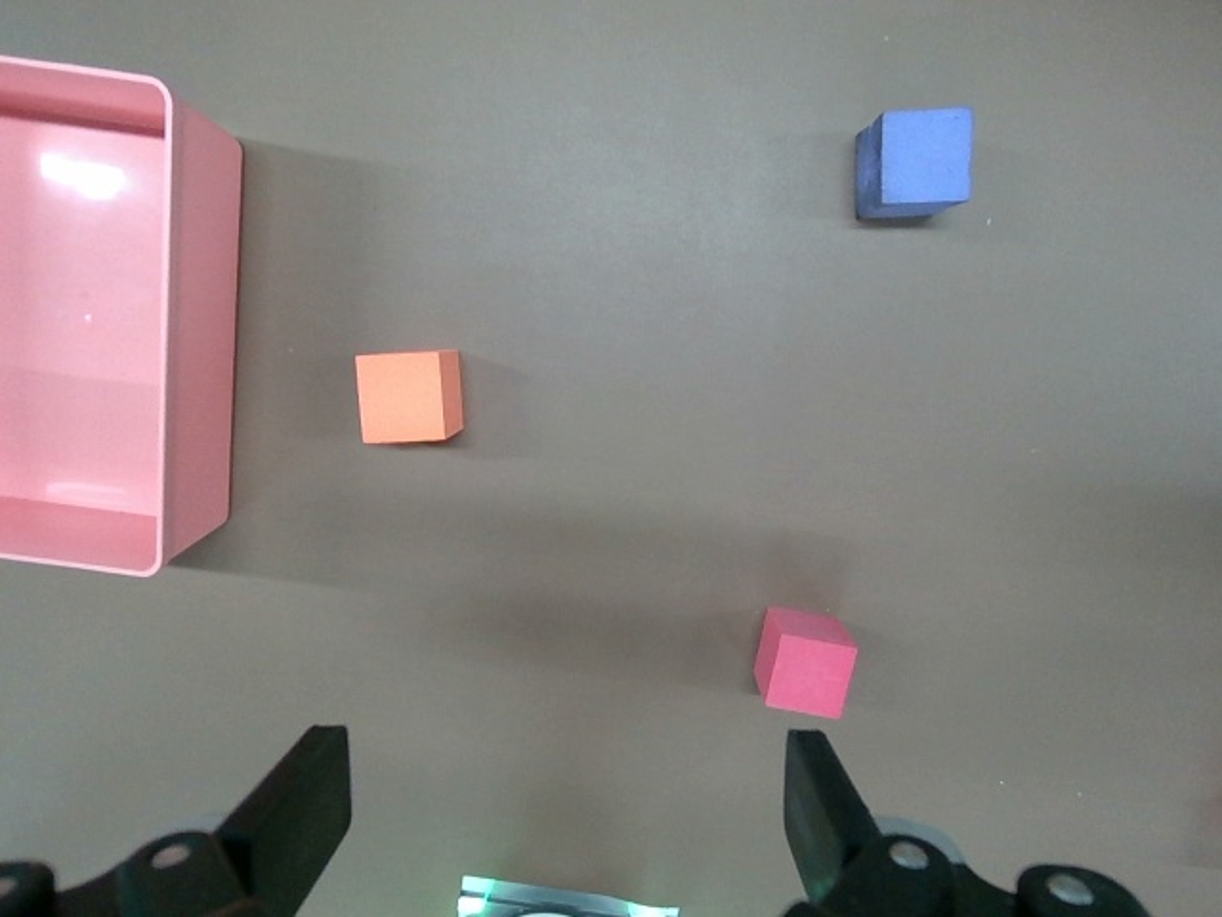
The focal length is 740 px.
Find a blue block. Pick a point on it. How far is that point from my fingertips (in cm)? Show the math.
Where the fingertips would meet: at (570, 746), depth ≈ 16.4 cm
Blue block: at (913, 153), depth ≈ 48.4 cm
Forward = object depth - fingertip depth = 48.4 - 16.4 = 32.0 cm
Right of the fingertips ≈ 20.6 cm
Down from the fingertips ≈ -26.8 cm
Total distance = sqrt(forward^2 + right^2 + down^2) = sqrt(32.0^2 + 20.6^2 + (-26.8)^2) = 46.5 cm
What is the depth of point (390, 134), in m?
0.543
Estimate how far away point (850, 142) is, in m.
0.538
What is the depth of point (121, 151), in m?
0.546
